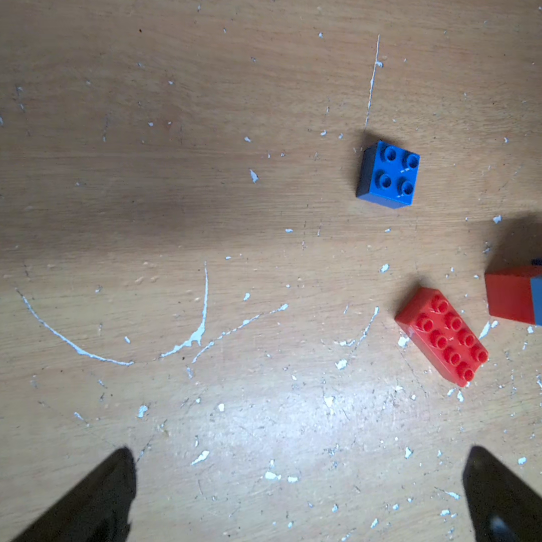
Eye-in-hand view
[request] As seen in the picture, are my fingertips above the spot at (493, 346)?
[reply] No
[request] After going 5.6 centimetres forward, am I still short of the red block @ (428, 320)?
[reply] Yes
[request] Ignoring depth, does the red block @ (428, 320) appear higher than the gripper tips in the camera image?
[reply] Yes
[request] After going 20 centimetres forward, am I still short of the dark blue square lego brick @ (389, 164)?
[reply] No
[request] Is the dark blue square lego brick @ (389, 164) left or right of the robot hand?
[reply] Right
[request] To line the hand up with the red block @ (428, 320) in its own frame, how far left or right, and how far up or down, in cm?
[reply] Right 9.7 centimetres, down 4.4 centimetres
